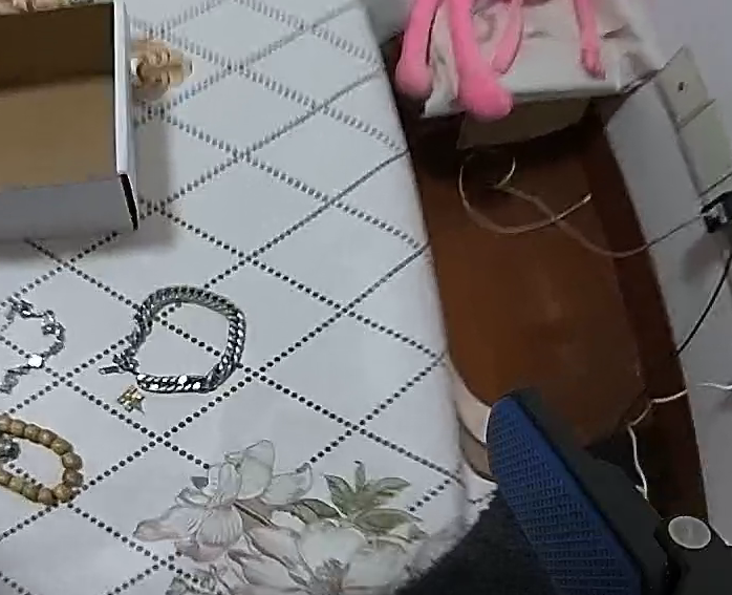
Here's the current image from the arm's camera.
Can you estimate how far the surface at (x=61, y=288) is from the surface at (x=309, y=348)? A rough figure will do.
15 centimeters
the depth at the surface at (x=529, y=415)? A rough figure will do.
11 centimeters
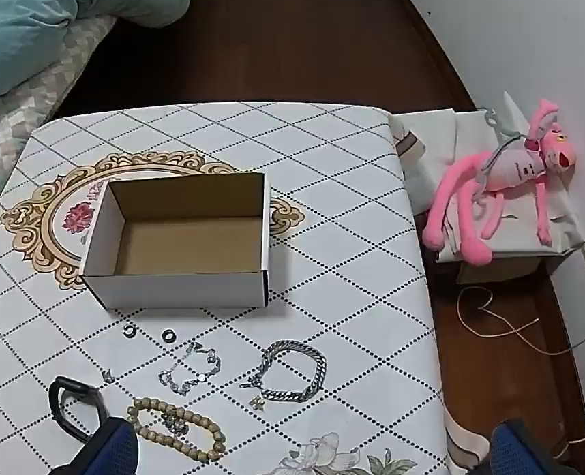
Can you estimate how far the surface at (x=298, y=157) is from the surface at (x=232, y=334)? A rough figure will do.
26 centimeters
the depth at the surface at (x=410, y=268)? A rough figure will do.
45 centimeters
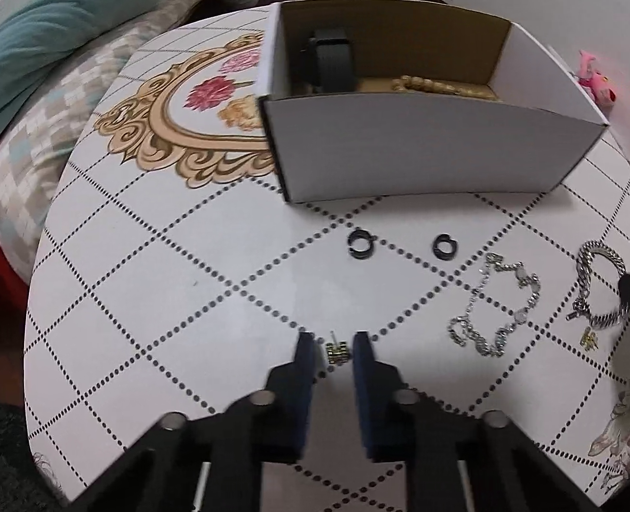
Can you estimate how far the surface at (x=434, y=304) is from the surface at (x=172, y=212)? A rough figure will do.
16 centimeters
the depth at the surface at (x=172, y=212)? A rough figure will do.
16 centimeters
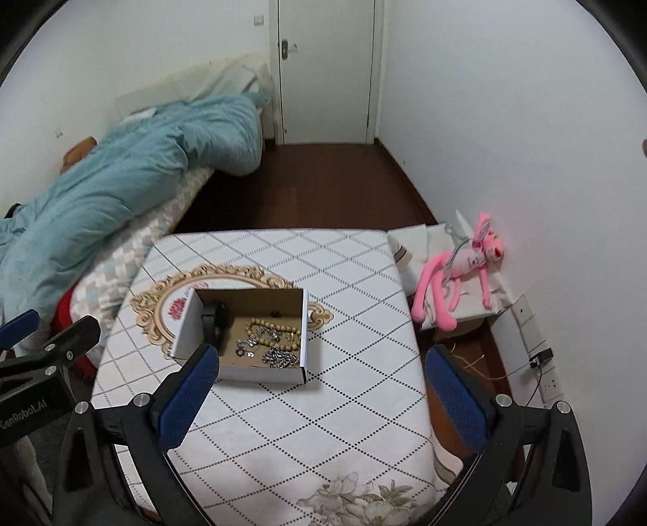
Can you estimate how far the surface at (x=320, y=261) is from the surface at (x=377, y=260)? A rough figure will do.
12 centimeters
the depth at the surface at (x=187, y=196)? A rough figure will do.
73 centimeters
